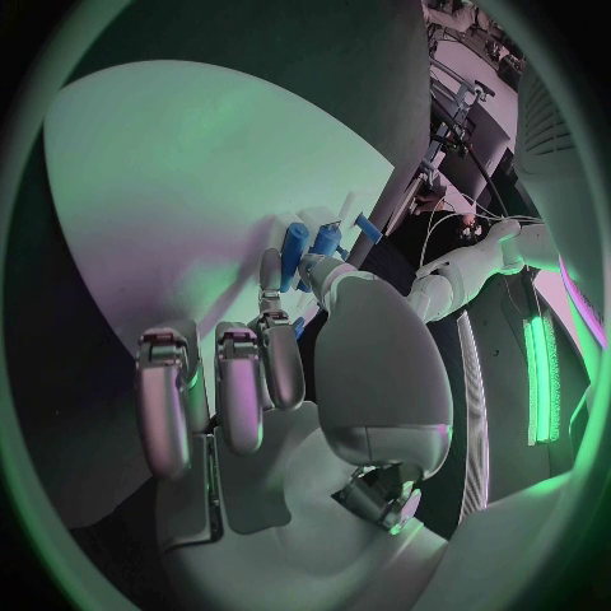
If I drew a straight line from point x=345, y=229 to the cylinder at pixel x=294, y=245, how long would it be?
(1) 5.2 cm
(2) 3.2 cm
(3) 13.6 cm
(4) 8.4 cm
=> 3
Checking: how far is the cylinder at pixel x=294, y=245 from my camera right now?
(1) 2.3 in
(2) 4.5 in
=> 2
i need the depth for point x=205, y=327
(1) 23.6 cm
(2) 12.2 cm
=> 2
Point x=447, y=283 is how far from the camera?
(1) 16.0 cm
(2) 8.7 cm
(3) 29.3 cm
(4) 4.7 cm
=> 3
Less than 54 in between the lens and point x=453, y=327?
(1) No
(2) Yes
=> 1
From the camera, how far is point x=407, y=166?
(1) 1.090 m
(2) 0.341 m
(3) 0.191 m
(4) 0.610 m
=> 2
